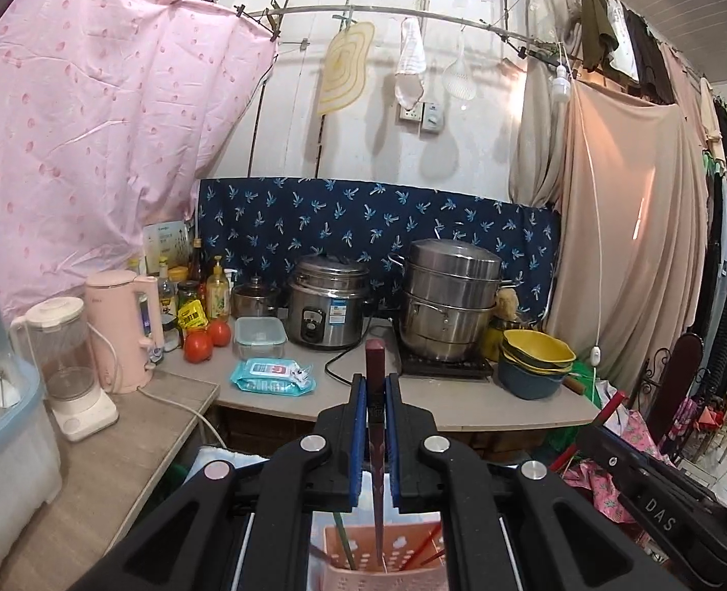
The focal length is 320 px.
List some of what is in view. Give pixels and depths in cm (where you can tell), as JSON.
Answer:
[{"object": "bench", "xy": [477, 408], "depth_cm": 72.1}, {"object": "pink basket", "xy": [375, 582]}, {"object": "lidded clear box", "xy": [260, 337]}, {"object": "rice cooker", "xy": [326, 306], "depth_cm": 89.0}, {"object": "stacked steamer pot", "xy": [451, 301], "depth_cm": 81.1}, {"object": "blender", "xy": [73, 372]}]

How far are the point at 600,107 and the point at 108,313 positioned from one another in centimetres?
169.4

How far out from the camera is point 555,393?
2.642 feet

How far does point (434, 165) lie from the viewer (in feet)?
3.82

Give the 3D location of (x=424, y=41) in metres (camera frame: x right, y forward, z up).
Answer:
(0.250, 1.005, 1.093)

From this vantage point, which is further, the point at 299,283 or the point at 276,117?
the point at 276,117

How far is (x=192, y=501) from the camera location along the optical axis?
0.170 feet

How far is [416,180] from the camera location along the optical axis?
3.871 ft

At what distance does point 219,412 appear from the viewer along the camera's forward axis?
0.77 meters

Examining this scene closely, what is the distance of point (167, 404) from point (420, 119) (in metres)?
1.24

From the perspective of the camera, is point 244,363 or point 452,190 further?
point 452,190

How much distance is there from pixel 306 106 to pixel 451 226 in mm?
758

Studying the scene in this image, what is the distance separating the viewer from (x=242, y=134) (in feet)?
3.67

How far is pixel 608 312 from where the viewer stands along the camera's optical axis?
1.02 m

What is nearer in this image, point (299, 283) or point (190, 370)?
point (190, 370)

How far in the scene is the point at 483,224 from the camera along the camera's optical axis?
1.10 m

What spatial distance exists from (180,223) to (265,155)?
43.5 centimetres

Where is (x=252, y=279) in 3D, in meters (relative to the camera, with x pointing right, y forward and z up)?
(-0.421, 1.134, 0.061)
